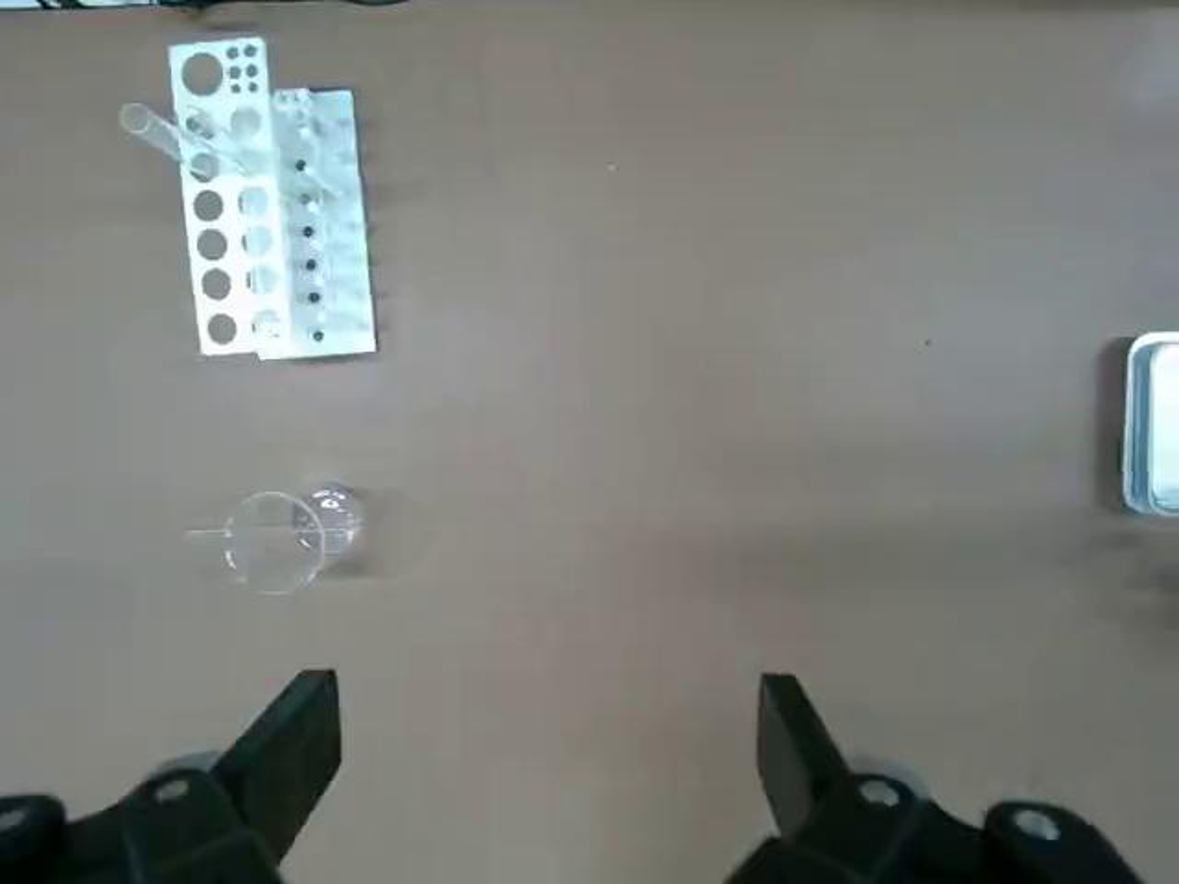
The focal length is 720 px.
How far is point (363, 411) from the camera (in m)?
0.62
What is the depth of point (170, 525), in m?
0.63
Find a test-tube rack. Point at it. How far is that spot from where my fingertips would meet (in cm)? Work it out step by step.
Where the fingertips would meet: pixel (554, 684), depth ≈ 15.6 cm
Test-tube rack: pixel (268, 161), depth ≈ 51.2 cm
Forward = object depth − fingertip depth = 51.2 − 15.6 = 35.6 cm
Right of the fingertips ≈ -22.6 cm
Down from the fingertips ≈ -26.1 cm
Straight-line distance = √(forward² + right² + down²) = √(35.6² + (-22.6)² + (-26.1)²) = 49.6 cm
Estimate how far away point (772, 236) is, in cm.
59.7
